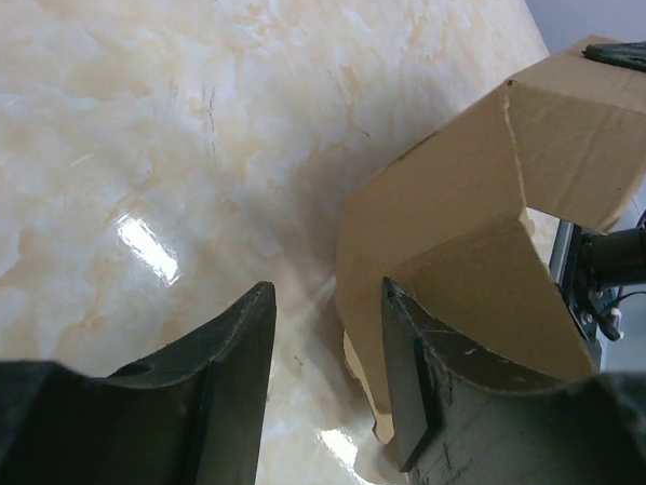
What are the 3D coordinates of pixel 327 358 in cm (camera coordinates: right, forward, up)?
(0.2, 22.1, -6.0)

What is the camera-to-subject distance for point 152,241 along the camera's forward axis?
172mm

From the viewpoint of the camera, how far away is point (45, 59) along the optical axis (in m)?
0.16

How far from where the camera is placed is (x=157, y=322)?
0.17 metres

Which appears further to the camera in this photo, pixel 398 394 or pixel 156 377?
pixel 398 394

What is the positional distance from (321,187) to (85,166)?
12.1 cm

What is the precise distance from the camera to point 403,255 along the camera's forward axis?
144mm

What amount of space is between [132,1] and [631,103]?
19.9cm

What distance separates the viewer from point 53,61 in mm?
159

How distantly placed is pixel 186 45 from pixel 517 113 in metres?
0.15

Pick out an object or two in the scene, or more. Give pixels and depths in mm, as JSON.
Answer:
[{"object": "box", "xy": [481, 193], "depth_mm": 129}]

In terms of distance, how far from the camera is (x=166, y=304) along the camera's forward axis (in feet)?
0.56

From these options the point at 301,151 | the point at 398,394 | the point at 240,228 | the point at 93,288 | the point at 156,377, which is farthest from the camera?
the point at 301,151

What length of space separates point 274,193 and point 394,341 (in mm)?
123

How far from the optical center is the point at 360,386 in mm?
231

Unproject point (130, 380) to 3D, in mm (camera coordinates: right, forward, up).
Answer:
(-29, 64, -21)

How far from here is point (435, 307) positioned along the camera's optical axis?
143 mm

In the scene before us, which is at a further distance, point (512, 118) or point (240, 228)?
point (240, 228)
